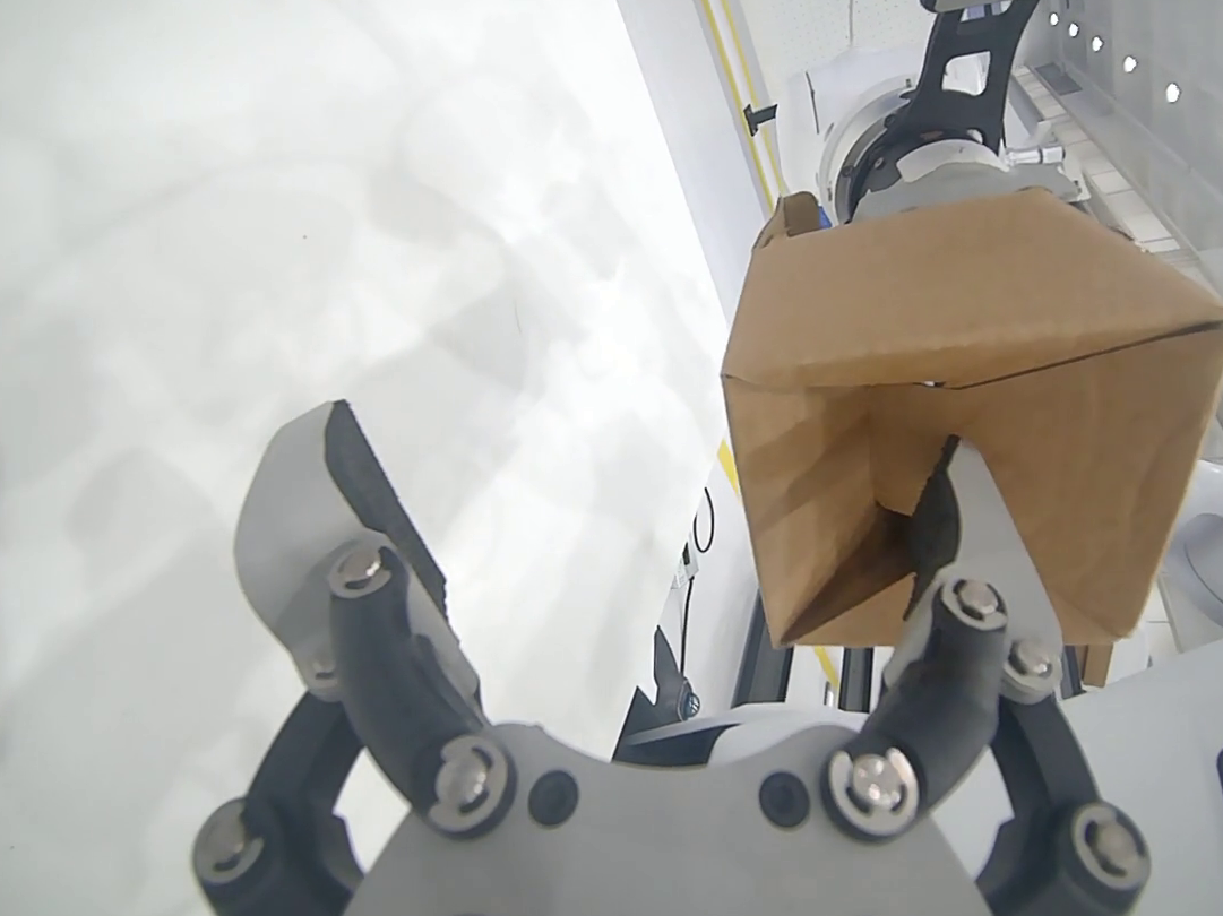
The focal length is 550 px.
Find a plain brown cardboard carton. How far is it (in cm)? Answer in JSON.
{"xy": [1062, 347], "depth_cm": 8.5}
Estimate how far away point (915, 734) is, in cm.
6.3
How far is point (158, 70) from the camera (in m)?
0.193
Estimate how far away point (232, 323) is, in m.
0.213
